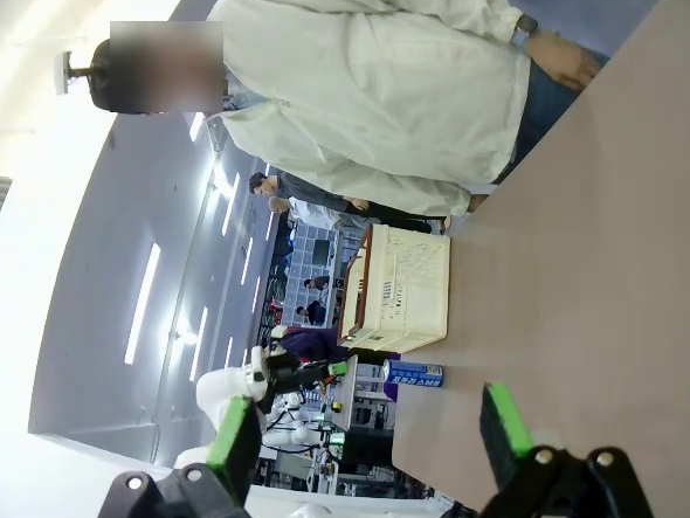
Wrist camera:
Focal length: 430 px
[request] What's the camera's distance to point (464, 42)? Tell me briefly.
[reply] The distance from the camera to point (464, 42) is 629 millimetres.
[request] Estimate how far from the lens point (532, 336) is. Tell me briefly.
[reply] The range from the camera to point (532, 336) is 604 millimetres.
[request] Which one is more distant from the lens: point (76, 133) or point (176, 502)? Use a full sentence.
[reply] Between point (76, 133) and point (176, 502), the greater distance from the camera belongs to point (76, 133).
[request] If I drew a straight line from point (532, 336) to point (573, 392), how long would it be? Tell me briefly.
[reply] Point (532, 336) and point (573, 392) are 148 millimetres apart.
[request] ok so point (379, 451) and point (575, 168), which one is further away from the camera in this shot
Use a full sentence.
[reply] Seen from the camera, of point (379, 451) and point (575, 168) the further one is point (379, 451).
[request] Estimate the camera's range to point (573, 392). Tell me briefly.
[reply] The camera depth at point (573, 392) is 464 millimetres.
